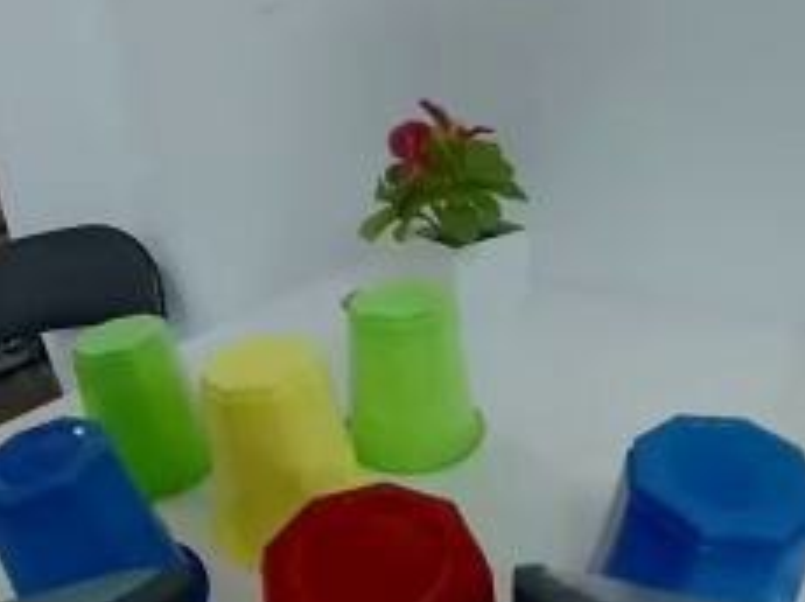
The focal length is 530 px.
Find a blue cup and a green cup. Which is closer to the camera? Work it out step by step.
Blue cup: at (715, 519), depth ≈ 9.6 cm
Green cup: at (418, 418), depth ≈ 23.5 cm
Compare the depths: 9.6 < 23.5
Answer: blue cup
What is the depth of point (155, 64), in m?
0.764
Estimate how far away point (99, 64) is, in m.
0.912
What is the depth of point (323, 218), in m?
0.613
